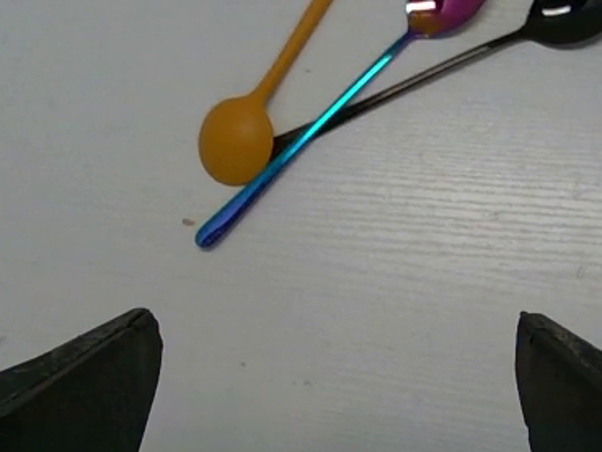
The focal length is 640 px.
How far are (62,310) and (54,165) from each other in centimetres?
8.0

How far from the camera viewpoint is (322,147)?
33.4 centimetres

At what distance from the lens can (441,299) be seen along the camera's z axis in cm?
30.8

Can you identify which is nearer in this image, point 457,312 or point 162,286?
point 457,312

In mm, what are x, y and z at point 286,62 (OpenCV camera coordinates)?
(-7, -85, 342)

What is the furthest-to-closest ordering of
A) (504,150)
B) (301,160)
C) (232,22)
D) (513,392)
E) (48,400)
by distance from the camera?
(232,22)
(301,160)
(504,150)
(513,392)
(48,400)

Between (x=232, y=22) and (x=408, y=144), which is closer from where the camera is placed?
(x=408, y=144)

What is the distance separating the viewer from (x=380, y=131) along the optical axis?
0.33 metres

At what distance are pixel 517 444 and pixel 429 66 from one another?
0.631 ft

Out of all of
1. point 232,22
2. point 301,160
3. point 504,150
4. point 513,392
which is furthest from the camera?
point 232,22

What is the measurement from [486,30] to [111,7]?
8.21 inches

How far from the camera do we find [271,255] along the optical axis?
33.1 centimetres

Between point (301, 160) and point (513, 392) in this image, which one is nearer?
point (513, 392)

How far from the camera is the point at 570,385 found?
104mm

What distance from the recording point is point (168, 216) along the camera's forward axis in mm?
347

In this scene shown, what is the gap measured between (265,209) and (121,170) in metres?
0.08

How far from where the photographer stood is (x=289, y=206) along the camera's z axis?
33.3 centimetres

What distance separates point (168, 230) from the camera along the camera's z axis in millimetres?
346

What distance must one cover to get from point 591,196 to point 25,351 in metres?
0.30

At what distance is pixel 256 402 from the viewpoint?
0.32 metres

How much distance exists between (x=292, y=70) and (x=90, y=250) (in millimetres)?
145

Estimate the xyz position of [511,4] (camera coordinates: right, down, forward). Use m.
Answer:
(0.108, -0.114, 0.325)

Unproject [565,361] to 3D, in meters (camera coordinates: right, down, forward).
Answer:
(0.046, 0.024, 0.107)
